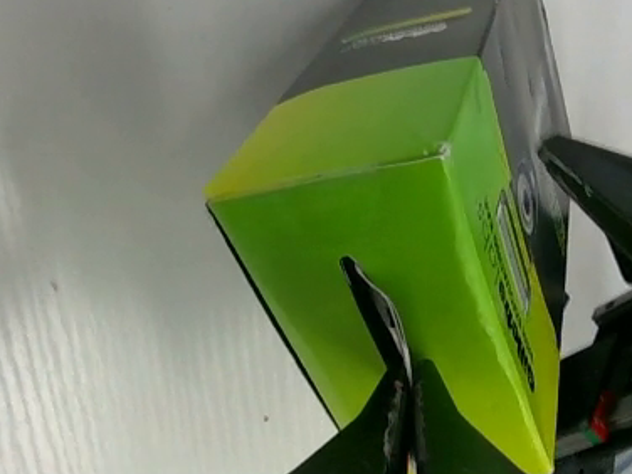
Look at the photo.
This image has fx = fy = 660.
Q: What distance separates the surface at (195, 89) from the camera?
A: roughly 23.0 cm
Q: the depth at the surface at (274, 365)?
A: roughly 26.2 cm
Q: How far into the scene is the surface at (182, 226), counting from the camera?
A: roughly 23.2 cm
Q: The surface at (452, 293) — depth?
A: roughly 12.9 cm
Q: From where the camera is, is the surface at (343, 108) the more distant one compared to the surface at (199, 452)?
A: no
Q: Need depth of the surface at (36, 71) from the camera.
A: roughly 20.0 cm
